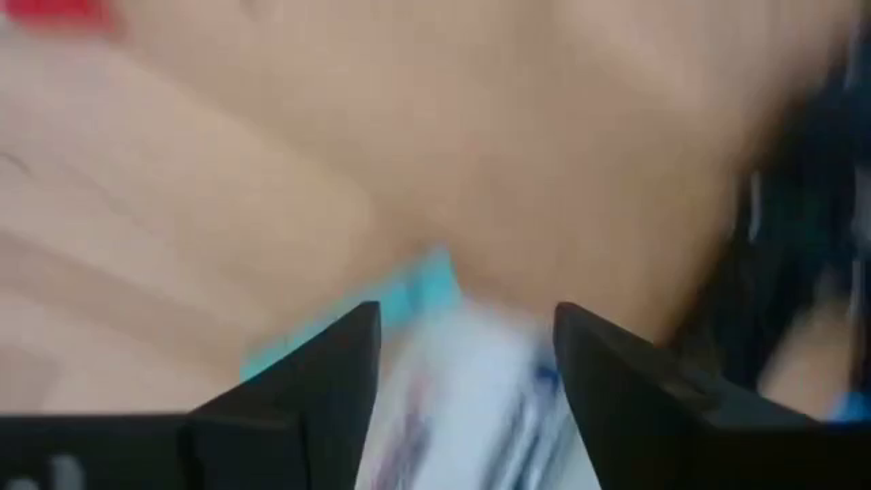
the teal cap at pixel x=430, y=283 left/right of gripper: left
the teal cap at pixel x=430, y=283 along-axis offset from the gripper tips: 12.5 cm
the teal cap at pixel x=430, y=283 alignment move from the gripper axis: 1.2 cm left, 5.2 cm down
